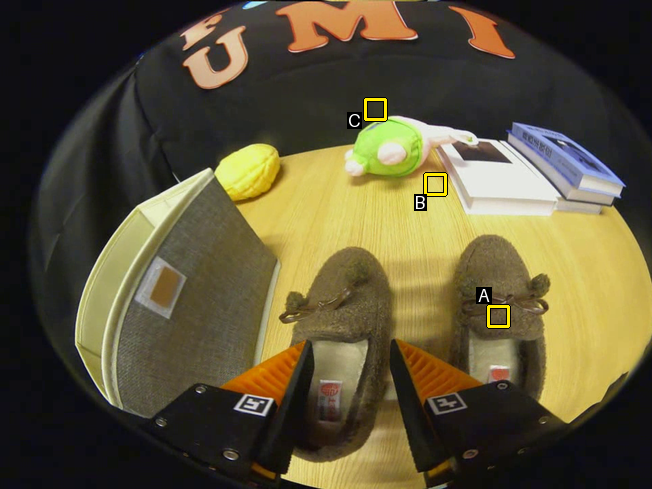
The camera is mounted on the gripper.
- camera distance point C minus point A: 41.3 cm
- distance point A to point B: 29.2 cm
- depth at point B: 33.3 cm
